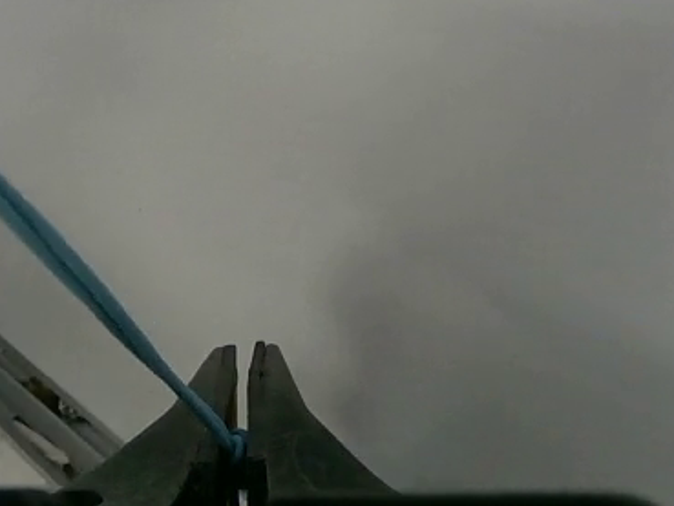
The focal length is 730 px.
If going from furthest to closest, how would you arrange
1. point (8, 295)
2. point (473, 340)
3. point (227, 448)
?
point (8, 295) > point (473, 340) > point (227, 448)

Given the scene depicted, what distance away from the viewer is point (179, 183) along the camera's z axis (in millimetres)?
215

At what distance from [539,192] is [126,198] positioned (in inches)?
5.25

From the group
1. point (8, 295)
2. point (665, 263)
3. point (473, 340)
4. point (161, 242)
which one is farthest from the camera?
point (8, 295)

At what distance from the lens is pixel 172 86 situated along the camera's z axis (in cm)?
21.9

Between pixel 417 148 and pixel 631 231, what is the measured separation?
51 millimetres

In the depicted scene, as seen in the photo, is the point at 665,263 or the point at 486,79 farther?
the point at 486,79

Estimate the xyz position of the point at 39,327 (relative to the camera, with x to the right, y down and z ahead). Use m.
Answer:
(-0.109, 0.027, 0.255)

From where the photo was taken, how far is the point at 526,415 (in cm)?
15.3

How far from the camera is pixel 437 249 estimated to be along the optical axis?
0.166 metres

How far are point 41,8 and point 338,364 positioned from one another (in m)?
0.182

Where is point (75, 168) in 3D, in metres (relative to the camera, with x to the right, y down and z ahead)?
(-0.091, -0.029, 0.246)

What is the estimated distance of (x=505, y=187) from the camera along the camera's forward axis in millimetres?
158

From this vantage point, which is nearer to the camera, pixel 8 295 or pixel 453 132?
pixel 453 132

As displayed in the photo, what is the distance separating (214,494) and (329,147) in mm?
119

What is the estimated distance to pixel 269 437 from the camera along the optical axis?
9.5 cm

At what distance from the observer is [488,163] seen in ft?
0.525

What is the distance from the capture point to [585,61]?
0.149 metres

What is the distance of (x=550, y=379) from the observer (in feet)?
0.493

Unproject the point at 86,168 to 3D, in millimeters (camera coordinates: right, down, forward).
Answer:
(-86, -29, 242)

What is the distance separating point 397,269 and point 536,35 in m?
0.059

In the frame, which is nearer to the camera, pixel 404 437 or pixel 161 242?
pixel 404 437

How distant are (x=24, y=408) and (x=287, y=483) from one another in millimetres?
211
